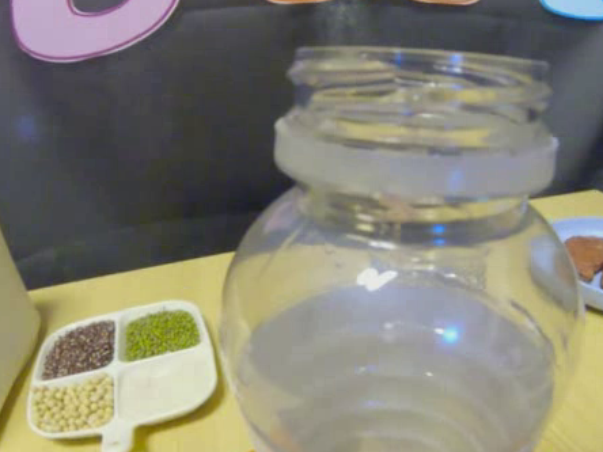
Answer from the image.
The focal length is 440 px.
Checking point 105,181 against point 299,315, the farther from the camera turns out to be point 105,181.
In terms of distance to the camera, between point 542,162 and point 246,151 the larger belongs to point 246,151.
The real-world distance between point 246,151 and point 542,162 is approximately 0.57 m.
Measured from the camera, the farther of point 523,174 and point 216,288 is point 216,288.
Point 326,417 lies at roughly 0.07 m from the camera.
